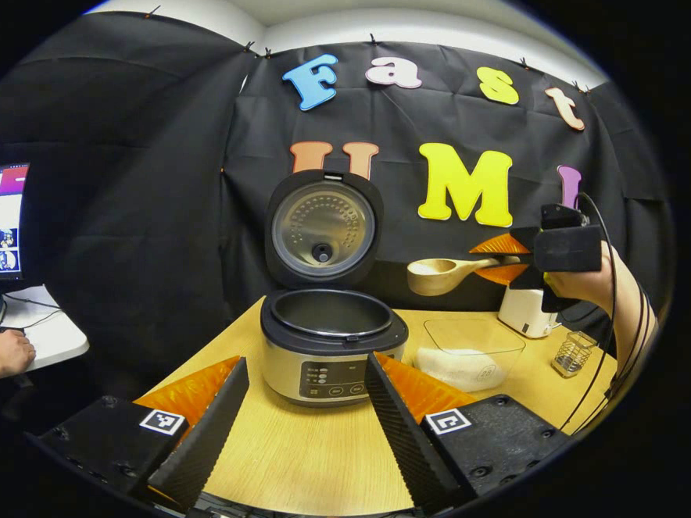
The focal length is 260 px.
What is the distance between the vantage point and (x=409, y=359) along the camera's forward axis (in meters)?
0.46

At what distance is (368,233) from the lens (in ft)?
1.49

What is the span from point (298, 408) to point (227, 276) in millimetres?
714

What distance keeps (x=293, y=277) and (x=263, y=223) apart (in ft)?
1.47

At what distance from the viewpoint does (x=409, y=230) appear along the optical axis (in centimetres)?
75.0

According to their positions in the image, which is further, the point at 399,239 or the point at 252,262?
the point at 252,262

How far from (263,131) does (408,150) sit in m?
0.55

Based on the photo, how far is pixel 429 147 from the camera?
0.70 metres

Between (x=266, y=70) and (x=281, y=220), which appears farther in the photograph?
(x=266, y=70)

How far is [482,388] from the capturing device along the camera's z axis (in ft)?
1.04

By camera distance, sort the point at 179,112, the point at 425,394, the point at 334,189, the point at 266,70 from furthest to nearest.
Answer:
the point at 266,70 → the point at 179,112 → the point at 334,189 → the point at 425,394

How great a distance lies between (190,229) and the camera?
2.411 ft

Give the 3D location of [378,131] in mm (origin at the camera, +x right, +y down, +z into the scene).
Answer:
(129, -495, 748)

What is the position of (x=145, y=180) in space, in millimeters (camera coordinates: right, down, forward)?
(-629, -288, 560)

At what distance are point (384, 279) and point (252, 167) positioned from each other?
64.0 centimetres

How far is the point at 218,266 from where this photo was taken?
2.778 ft

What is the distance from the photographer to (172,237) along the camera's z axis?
682 millimetres
